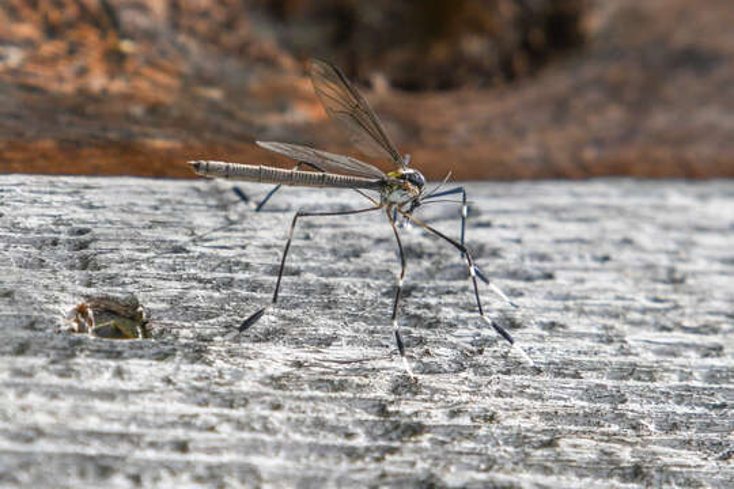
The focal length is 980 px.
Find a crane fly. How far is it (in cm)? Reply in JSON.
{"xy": [359, 179], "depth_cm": 6.6}
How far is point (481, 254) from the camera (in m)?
0.061
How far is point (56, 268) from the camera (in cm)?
5.1
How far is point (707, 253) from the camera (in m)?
0.066
